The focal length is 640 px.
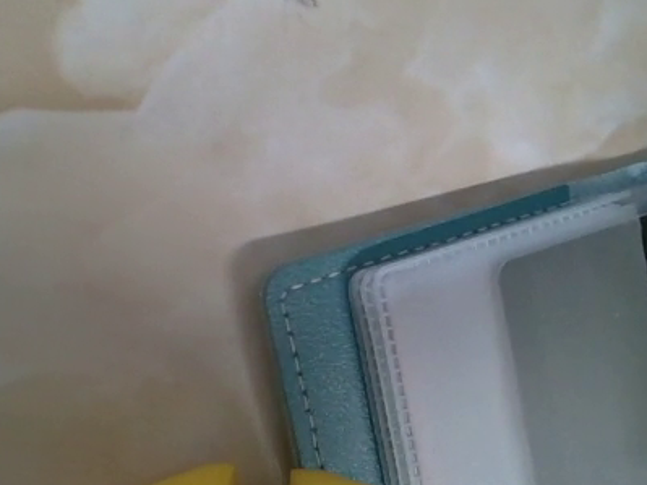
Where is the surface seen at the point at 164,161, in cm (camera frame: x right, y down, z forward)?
(-2.2, -1.1, 8.8)

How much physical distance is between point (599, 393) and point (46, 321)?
0.296 ft

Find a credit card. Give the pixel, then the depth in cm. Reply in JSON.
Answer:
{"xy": [595, 424], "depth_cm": 11.2}

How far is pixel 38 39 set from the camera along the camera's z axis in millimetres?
80

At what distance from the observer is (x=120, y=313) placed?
85 millimetres

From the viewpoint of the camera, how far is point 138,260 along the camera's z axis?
0.086m

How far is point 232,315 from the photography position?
0.092 meters

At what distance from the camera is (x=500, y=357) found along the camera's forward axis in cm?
10.3

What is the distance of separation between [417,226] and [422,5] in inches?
1.39

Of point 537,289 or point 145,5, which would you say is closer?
point 145,5

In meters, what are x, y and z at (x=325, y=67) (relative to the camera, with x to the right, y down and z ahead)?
(0.000, -0.026, 0.098)

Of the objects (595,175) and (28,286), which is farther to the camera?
(595,175)

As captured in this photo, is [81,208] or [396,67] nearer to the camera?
[81,208]

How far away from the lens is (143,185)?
3.40 inches

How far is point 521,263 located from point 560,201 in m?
0.017

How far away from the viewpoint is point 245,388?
0.093m

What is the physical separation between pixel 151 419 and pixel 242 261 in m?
0.026

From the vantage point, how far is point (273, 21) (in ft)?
0.309
